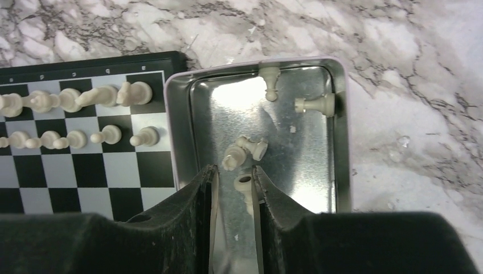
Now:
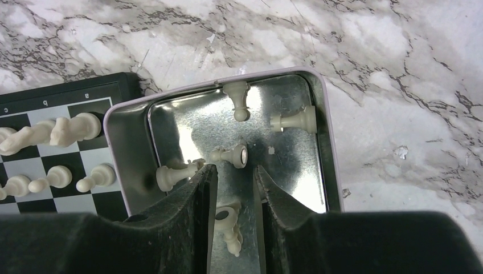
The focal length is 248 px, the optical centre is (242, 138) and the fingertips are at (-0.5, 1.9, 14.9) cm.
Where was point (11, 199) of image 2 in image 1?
[67, 150]
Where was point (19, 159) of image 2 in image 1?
[79, 117]
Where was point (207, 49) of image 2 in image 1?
[247, 39]
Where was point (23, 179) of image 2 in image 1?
[80, 134]
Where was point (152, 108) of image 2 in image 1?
[196, 83]
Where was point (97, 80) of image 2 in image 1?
[153, 55]
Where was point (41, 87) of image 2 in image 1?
[104, 58]
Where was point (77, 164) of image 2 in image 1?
[127, 125]
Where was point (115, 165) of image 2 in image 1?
[169, 123]
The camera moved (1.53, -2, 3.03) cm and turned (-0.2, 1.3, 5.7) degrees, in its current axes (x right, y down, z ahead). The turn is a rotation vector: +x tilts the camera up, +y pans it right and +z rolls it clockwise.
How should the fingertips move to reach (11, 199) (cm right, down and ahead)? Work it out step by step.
Same point in image 1: (67, 150)
Lens distortion: small
Corrected for the turn = (67, 150) rotated by (0.2, -1.3, -5.7) degrees = (61, 167)
Shift in x = 61 - 11 = 50 px
Pixels from centre = 61 - 242 = -181 px
Depth = (focal length * move right - pixels from centre * move ahead) / shift = (248 * 1.53 - (-181) * 3.03) / 50 = (379.44 - (-548.43)) / 50 = 927.87 / 50 = 18.6 cm
Right of the camera: about -17.6 cm
Down from the camera: about 4.6 cm
Offset = (right, down, depth) - fingertips = (-17.6, 4.6, 18.6) - (-0.5, 1.9, 14.9) = (-17.1, 2.7, 3.7) cm
Is that point where the fingertips would close? no
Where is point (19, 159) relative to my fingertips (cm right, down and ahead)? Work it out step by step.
Same point in image 1: (79, 117)
Lens distortion: small
Corrected for the turn = (79, 117) rotated by (0.2, -1.3, -5.7) degrees = (69, 133)
Shift in x = 69 - 19 = 50 px
Pixels from centre = 69 - 242 = -173 px
Depth = (focal length * move right - pixels from centre * move ahead) / shift = (248 * 1.53 - (-173) * 3.03) / 50 = (379.44 - (-524.19)) / 50 = 903.63 / 50 = 18.1 cm
Right of the camera: about -16.5 cm
Down from the camera: about 1.6 cm
Offset = (right, down, depth) - fingertips = (-16.5, 1.6, 18.1) - (-0.5, 1.9, 14.9) = (-16.0, -0.3, 3.2) cm
Is that point where the fingertips would close? no
